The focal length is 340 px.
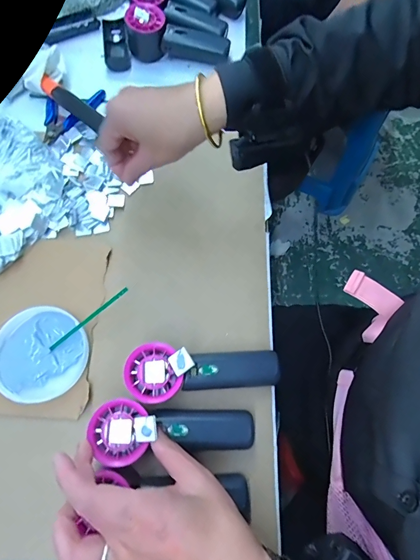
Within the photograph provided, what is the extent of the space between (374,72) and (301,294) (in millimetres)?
929

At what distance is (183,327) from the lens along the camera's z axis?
0.43 m

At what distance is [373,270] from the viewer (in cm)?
120.4

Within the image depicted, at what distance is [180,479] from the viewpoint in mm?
277

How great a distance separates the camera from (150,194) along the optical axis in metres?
0.46

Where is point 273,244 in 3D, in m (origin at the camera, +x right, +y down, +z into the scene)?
(0.231, -0.130, 1.234)

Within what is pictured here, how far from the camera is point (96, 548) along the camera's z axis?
240 millimetres

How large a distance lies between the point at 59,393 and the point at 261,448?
22.5 cm

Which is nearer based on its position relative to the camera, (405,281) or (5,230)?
(5,230)

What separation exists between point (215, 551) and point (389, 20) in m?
0.41

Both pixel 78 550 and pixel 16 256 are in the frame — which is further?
pixel 16 256

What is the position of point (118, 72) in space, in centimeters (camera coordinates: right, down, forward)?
(-14.3, -32.4, 53.2)

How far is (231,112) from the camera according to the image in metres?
0.29

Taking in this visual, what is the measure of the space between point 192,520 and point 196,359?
143mm

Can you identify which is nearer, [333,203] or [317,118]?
[317,118]

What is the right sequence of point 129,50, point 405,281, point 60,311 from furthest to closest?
point 405,281, point 129,50, point 60,311

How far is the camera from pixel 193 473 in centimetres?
27.7

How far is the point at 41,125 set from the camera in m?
0.48

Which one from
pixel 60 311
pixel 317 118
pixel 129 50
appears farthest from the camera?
pixel 129 50

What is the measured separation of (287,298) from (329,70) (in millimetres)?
936

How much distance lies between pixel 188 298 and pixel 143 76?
36.2cm

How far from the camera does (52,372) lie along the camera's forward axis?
37.4cm

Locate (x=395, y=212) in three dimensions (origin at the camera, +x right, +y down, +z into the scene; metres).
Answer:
(0.696, -0.255, 1.278)
